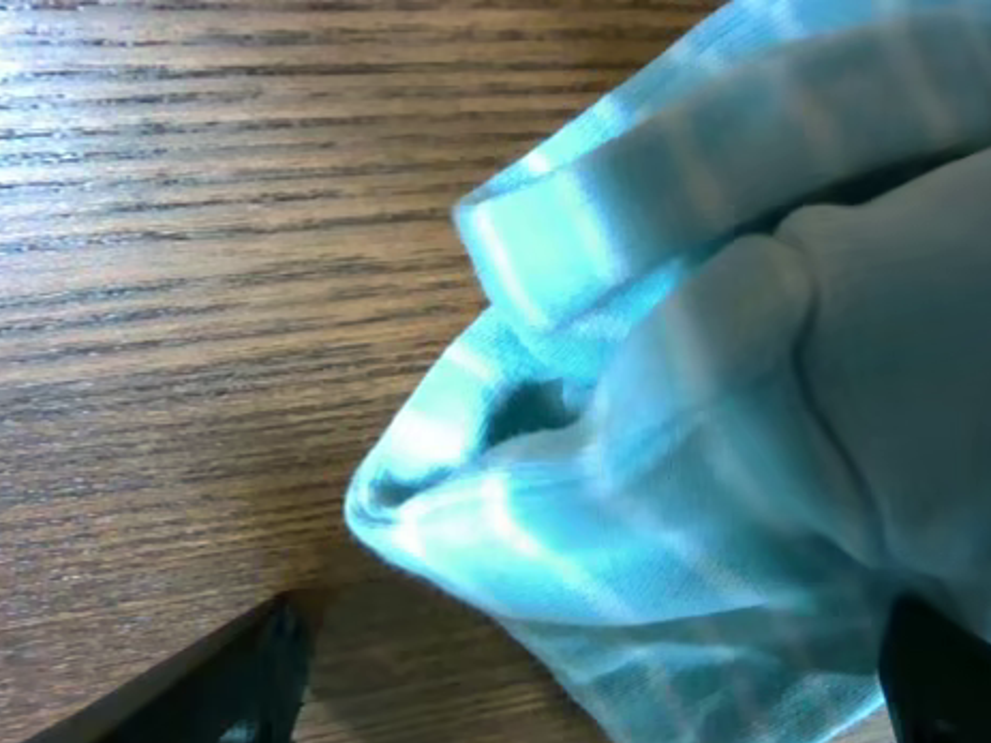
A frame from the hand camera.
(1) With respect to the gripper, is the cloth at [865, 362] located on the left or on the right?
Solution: Hmm, right.
